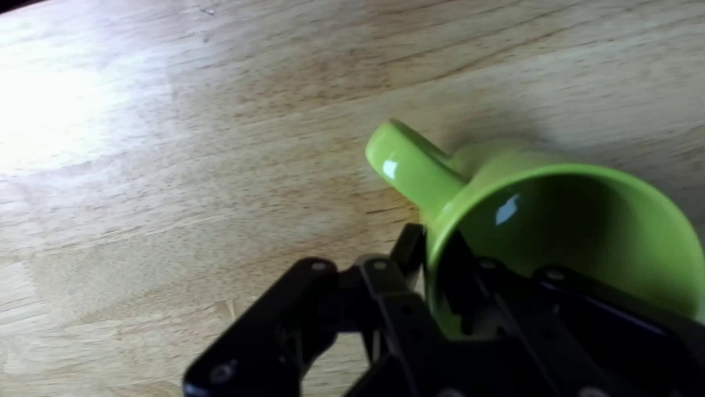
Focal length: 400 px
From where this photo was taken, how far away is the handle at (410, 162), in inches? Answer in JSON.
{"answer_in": 5.8}
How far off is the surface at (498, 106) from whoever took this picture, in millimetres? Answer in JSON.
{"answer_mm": 207}
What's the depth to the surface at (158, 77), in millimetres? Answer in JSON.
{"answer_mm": 222}
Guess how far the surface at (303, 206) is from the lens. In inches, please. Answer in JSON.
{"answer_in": 9.2}
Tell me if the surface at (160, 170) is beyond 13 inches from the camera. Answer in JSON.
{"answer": false}
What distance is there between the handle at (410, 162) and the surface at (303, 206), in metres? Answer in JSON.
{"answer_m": 0.100}
